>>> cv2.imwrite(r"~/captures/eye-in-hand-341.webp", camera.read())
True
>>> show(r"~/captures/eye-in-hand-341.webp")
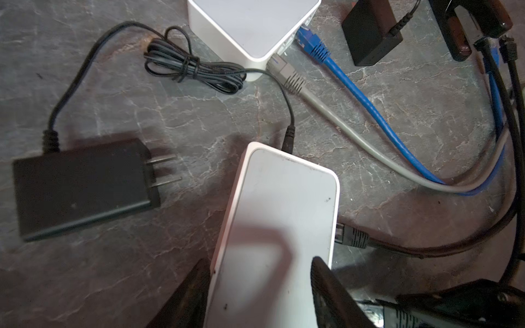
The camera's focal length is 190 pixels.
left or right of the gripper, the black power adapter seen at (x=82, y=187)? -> Left
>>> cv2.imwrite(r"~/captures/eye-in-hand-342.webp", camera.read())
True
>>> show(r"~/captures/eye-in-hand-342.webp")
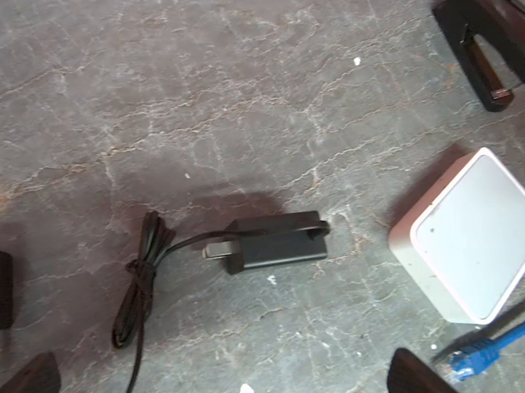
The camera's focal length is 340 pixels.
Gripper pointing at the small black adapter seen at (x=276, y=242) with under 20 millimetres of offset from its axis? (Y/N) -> N
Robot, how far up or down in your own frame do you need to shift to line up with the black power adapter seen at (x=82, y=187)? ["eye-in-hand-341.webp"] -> 40 millimetres up
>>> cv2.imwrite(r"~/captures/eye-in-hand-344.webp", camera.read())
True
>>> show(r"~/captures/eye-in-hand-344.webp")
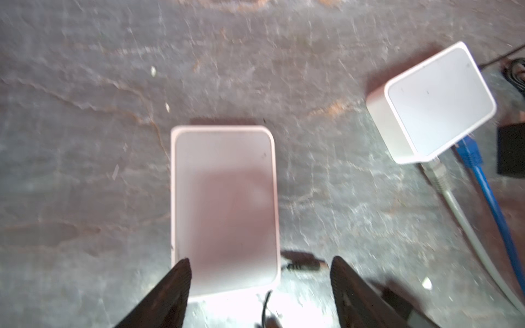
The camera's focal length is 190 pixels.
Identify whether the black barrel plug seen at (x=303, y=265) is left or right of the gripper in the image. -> Right
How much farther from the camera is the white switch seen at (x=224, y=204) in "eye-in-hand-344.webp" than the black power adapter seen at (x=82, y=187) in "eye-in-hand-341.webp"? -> 40 millimetres
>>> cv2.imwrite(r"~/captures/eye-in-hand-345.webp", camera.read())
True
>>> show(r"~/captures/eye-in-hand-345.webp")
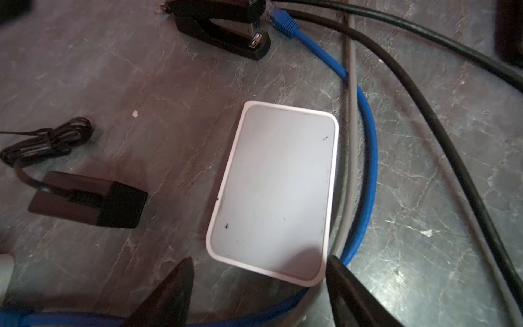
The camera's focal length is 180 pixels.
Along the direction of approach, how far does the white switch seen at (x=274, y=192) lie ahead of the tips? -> 33 millimetres
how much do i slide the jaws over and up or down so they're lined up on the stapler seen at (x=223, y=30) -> 33 millimetres left and 115 millimetres up
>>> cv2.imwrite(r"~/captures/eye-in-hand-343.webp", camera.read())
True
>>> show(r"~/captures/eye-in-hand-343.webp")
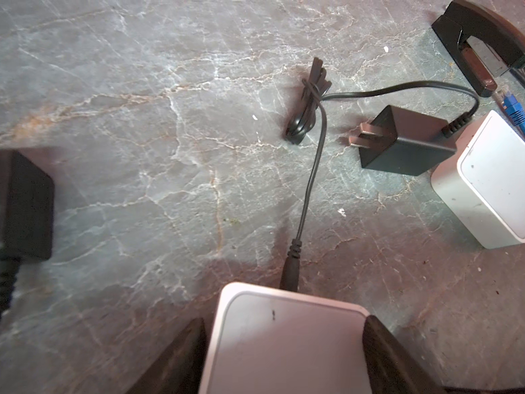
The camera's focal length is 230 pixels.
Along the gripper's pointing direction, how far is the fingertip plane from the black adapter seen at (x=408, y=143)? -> 72 millimetres
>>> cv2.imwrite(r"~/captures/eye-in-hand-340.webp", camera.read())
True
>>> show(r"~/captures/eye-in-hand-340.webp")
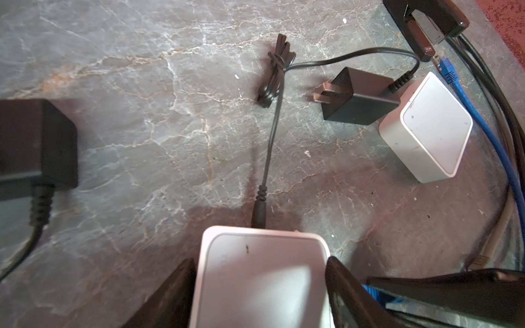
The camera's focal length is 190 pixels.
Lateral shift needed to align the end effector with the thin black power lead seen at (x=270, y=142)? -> 9 millimetres right
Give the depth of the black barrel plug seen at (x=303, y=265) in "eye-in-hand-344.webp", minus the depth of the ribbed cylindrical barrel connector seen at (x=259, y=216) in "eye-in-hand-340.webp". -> 33 millimetres
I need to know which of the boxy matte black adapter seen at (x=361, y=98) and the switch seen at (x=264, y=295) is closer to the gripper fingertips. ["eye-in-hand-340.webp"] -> The switch
